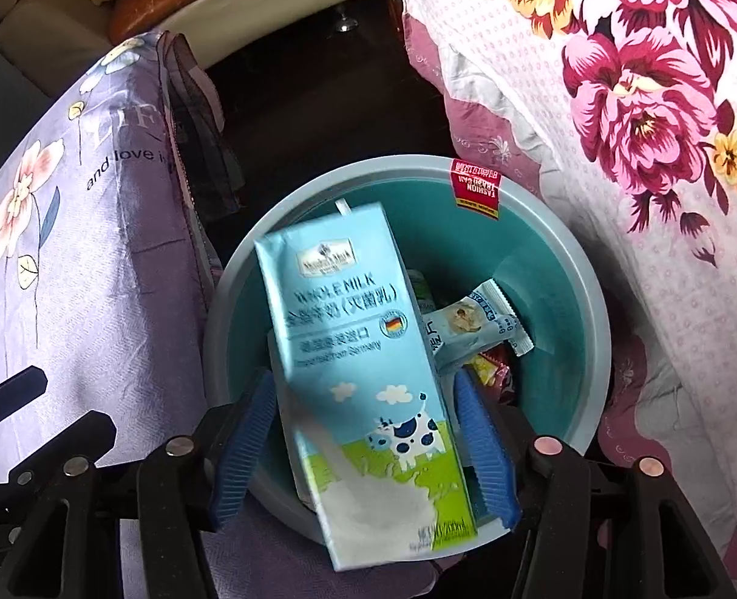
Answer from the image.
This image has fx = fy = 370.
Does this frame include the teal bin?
yep
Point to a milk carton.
(365,394)
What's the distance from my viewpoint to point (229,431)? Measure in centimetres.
8.1 centimetres
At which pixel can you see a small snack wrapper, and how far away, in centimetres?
(484,321), 28.2 centimetres
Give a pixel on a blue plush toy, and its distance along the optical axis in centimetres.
not in view
